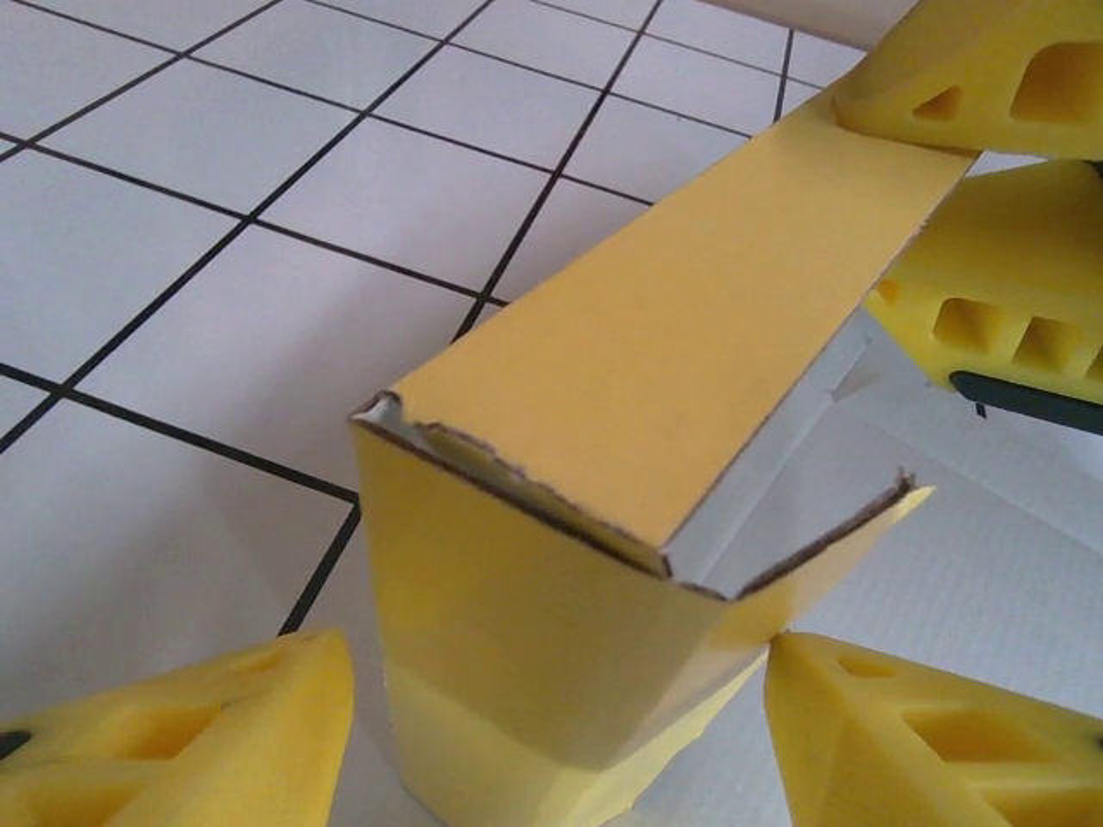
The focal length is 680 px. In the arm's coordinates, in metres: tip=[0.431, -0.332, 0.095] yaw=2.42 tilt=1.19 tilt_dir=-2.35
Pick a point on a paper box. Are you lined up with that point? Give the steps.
Paper box: pixel (557, 481)
Where the gripper would land if lowered straight down: (558, 665)
Offset right in the picture ≈ -0.008 m
Offset up in the picture ≈ -0.003 m
Picture right, in the arm's axes = (cos(yaw), sin(yaw)) = (cos(2.42), sin(2.42)) = (-0.751, 0.661)
Picture up, in the arm's axes = (-sin(yaw), cos(yaw)) = (-0.661, -0.751)
Move = offset right * picture right + offset up * picture up = -0.008 * (-0.751, 0.661) + (-0.003) * (-0.661, -0.751) = (0.008, -0.003) m
Target = tip + move = (0.431, -0.332) + (0.008, -0.003) = (0.439, -0.335) m
Length of the move = sqrt(0.008^2 + (-0.003)^2) = 0.009 m
Lined up (within 0.02 m)? 0.009 < 0.02, so yes
